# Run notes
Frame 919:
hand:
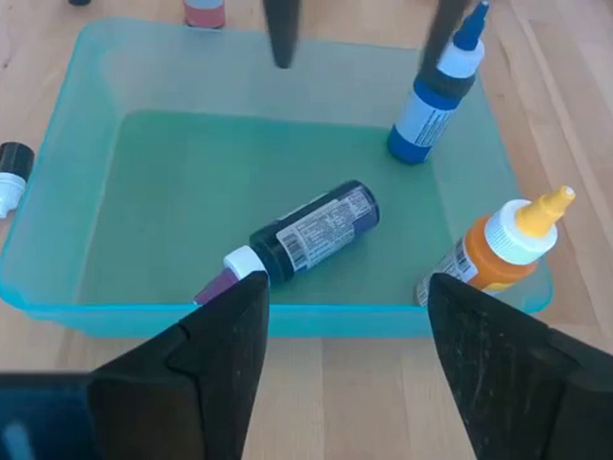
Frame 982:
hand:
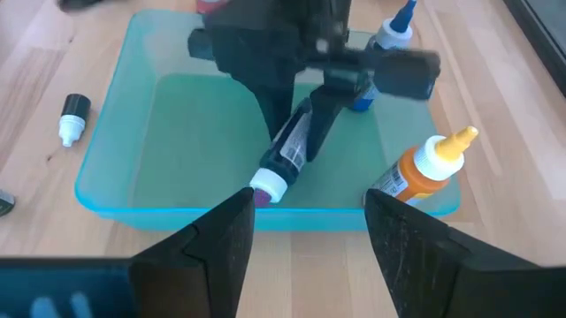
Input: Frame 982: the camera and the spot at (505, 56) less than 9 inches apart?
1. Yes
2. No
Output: 2. No
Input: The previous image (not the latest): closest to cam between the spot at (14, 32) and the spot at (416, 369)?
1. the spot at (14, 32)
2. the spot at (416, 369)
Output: 2. the spot at (416, 369)
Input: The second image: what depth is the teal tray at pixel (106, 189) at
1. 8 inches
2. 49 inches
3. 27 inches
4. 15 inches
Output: 1. 8 inches
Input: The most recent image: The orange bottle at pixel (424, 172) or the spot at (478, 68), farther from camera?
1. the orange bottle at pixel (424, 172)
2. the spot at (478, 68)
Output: 2. the spot at (478, 68)
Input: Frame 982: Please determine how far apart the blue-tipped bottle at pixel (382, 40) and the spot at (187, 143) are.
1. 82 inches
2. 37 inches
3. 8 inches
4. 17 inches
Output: 3. 8 inches
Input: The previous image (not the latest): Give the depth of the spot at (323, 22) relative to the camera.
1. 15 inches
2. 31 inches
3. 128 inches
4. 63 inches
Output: 1. 15 inches
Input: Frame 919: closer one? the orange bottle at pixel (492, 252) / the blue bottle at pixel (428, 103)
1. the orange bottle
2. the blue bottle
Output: 1. the orange bottle
